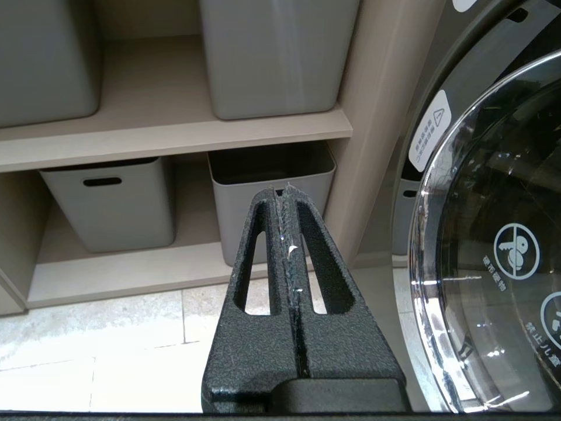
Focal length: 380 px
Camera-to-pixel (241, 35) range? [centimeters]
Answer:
56.8 cm
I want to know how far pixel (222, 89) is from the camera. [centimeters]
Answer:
63.1 cm
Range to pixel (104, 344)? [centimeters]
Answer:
82.2 cm
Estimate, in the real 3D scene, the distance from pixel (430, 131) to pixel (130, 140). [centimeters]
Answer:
47.3 cm
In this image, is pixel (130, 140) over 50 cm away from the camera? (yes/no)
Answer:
yes
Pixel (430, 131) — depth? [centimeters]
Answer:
45.5 cm
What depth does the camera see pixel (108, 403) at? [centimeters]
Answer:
74.0 cm
